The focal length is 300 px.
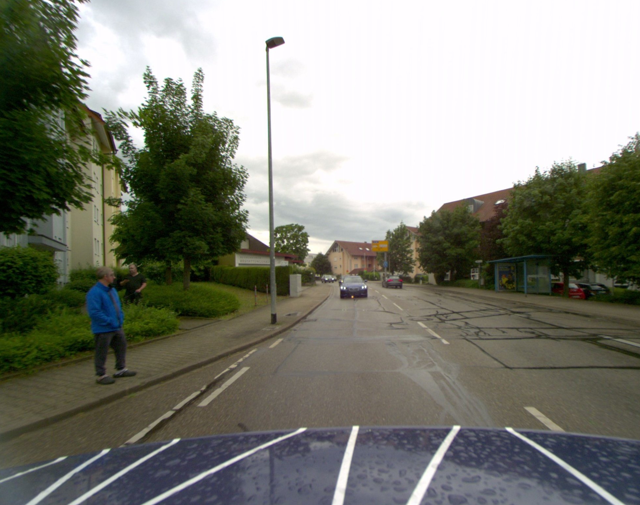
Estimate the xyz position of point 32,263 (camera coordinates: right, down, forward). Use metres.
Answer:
(-7.11, 0.33, 8.49)

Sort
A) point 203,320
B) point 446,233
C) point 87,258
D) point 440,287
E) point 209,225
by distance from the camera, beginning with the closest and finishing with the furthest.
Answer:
point 203,320, point 209,225, point 87,258, point 446,233, point 440,287

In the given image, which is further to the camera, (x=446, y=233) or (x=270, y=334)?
(x=446, y=233)

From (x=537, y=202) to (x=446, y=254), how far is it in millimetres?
13408

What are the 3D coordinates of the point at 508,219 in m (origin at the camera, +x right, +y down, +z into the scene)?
(14.22, -2.47, 21.14)

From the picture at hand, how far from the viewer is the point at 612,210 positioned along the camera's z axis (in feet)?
36.9

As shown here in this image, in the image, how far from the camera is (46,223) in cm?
605

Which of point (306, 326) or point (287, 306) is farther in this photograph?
point (287, 306)

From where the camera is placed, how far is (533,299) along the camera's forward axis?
686 inches

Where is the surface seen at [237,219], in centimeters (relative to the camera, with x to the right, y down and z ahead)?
(-307, -120, 1209)

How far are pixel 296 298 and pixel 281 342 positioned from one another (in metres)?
12.2

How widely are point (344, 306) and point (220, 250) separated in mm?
6806

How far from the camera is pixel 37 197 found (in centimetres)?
569

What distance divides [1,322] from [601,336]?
47.3 feet

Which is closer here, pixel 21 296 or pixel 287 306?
pixel 21 296

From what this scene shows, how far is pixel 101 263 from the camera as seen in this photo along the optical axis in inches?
1200

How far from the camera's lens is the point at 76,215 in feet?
22.2

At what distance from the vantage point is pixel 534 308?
13.8m

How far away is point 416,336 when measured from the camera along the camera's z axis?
822 centimetres

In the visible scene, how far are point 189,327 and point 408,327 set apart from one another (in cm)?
696

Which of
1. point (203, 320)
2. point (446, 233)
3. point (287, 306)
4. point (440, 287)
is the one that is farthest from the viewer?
point (440, 287)

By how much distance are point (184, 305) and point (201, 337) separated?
3.12 metres

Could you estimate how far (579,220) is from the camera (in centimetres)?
1459
